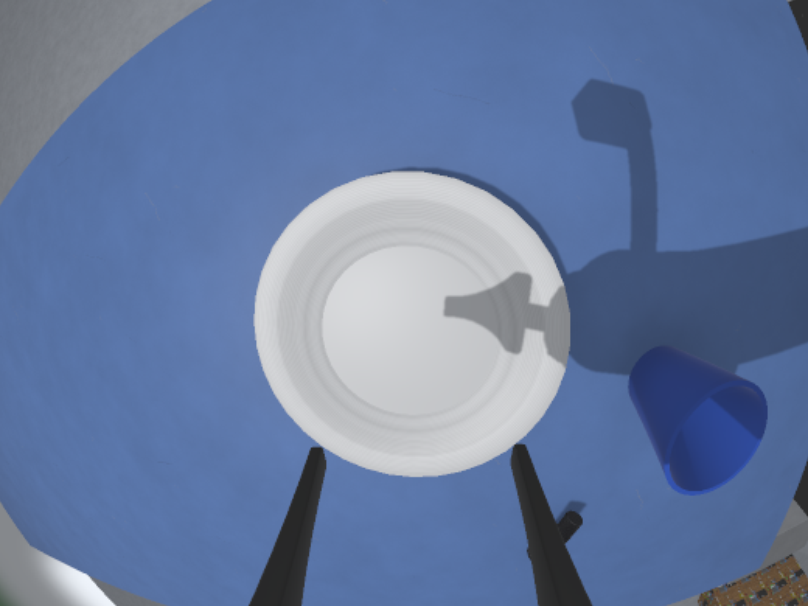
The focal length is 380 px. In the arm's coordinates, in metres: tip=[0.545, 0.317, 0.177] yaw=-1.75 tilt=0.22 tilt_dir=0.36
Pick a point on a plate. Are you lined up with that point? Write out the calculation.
Plate: pixel (412, 323)
Where the gripper would land: (438, 342)
Offset right in the image: about -0.015 m
Offset up in the image: about 0.011 m
Image right, in the arm's axes = (cos(yaw), sin(yaw)) = (cos(-1.75), sin(-1.75)) = (-0.178, -0.984)
Image up, in the arm's axes = (-sin(yaw), cos(yaw)) = (0.984, -0.178)
Move = offset right * image right + offset up * image up = -0.015 * (-0.178, -0.984) + 0.011 * (0.984, -0.178) = (0.013, 0.013) m
New position = tip + move = (0.545, 0.317) + (0.013, 0.013) = (0.558, 0.330) m
Distance to move = sqrt(0.013^2 + 0.013^2) = 0.018 m
Lined up (within 0.02 m)? 0.018 < 0.02, so yes
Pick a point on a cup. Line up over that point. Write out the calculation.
Cup: pixel (709, 431)
Where the gripper would land: (438, 342)
Offset right in the image: about 0.172 m
Offset up in the image: about -0.037 m
Image right, in the arm's axes = (cos(yaw), sin(yaw)) = (cos(-1.75), sin(-1.75)) = (-0.178, -0.984)
Image up, in the arm's axes = (-sin(yaw), cos(yaw)) = (0.984, -0.178)
Move = offset right * image right + offset up * image up = 0.172 * (-0.178, -0.984) + (-0.037) * (0.984, -0.178) = (-0.067, -0.163) m
New position = tip + move = (0.545, 0.317) + (-0.067, -0.163) = (0.478, 0.154) m
Distance to move = sqrt((-0.067)^2 + (-0.163)^2) = 0.176 m
Lined up already (within 0.02 m)? 0.176 >= 0.02, so no
